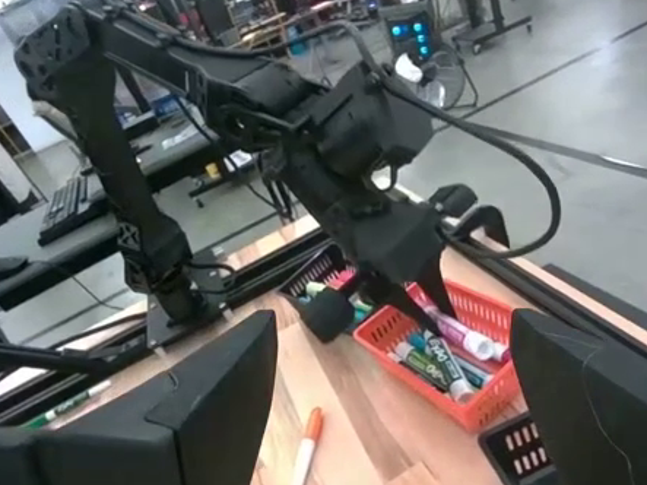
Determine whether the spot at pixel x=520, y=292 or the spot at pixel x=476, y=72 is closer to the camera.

The spot at pixel x=520, y=292.

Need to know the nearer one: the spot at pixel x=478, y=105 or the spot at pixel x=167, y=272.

The spot at pixel x=167, y=272.

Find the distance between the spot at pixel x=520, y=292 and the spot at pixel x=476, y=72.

Approximately 4.143 metres.

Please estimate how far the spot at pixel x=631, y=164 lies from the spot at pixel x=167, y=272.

Approximately 2.298 metres.

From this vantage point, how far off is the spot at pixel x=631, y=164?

Approximately 2.165 metres.

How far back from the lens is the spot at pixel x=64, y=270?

Approximately 1.020 metres.

